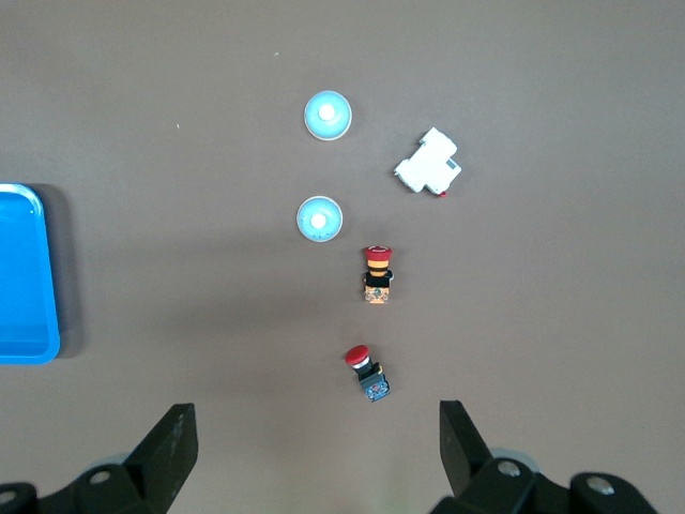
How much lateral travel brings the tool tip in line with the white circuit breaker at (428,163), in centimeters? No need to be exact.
Right by 12 centimeters.
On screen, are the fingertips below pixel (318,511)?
No.
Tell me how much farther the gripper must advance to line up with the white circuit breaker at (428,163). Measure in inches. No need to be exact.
About 15 inches.
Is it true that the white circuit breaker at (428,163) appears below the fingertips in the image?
No.
